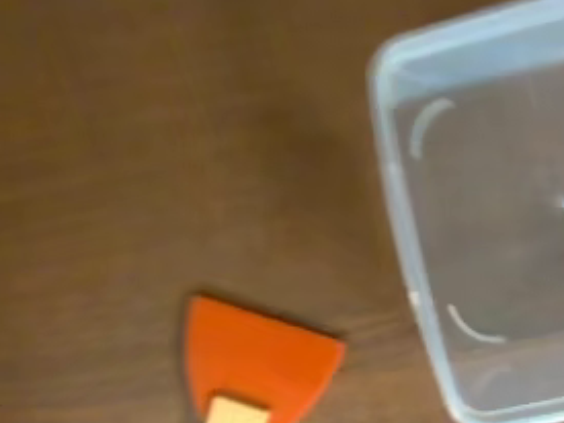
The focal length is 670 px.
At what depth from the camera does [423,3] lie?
1.313ft

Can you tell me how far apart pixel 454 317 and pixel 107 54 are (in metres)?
0.267

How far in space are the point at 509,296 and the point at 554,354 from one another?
0.142ft

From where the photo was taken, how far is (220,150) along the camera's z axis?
0.414m

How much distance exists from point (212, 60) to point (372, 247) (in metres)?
0.150

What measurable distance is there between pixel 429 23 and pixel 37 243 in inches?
10.93

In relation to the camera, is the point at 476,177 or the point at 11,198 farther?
the point at 11,198

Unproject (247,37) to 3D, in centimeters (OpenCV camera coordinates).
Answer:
(-2.1, -10.5, 41.3)

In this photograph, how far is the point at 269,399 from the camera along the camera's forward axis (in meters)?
0.397

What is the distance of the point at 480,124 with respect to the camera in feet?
1.292

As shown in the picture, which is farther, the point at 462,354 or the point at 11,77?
the point at 11,77

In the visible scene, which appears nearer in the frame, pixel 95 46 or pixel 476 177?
pixel 476 177

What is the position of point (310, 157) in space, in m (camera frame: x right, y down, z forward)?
(0.018, -0.032, 0.406)

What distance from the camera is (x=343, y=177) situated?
15.90 inches

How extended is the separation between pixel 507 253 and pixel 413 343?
0.255 ft

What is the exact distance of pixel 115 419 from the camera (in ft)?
1.372

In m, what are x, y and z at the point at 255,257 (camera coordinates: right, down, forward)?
(-0.016, 0.029, 0.409)

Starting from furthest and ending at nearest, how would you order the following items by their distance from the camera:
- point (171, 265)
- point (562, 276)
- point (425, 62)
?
point (171, 265) → point (562, 276) → point (425, 62)

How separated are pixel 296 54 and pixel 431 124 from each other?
0.092 meters

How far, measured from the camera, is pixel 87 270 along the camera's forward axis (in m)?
0.423

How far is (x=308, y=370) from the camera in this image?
0.397 m

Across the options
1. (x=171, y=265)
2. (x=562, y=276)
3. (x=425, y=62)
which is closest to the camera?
(x=425, y=62)

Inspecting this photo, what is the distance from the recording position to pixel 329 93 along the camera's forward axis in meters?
0.406
